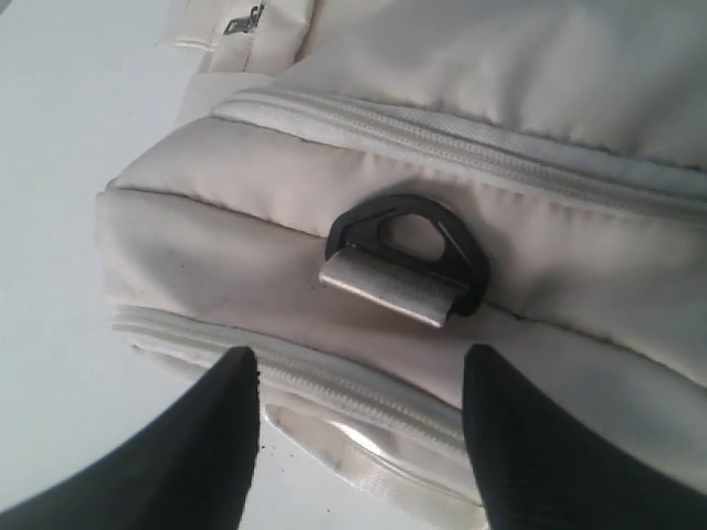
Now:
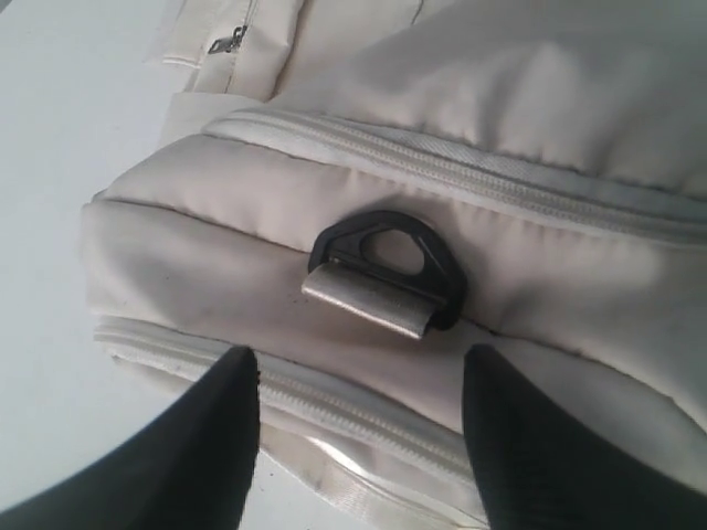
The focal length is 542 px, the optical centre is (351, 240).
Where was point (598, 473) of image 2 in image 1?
on the gripper
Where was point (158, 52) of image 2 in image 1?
[170, 35]
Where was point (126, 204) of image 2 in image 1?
[139, 193]
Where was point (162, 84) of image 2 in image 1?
[175, 68]
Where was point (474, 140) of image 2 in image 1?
[496, 119]
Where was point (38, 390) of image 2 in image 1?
[64, 375]
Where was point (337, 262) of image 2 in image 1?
[354, 247]
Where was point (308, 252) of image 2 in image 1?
[325, 237]
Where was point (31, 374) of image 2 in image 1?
[57, 360]
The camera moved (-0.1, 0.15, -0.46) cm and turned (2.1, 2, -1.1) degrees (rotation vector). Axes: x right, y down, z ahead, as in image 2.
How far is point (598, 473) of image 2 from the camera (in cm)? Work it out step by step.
Same point in image 1: it moves with the camera, so can't triangulate
Estimated depth ≈ 7.1 cm
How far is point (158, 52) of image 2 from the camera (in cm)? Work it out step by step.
Same point in image 1: (170, 35)
Lens distortion: small
Without the rotation = (170, 35) rotated by (-2.1, -2, 1.1) degrees = (155, 51)
Shift in x = 155 - 158 = -3 px, too small to triangulate
Estimated depth ≈ 43.4 cm
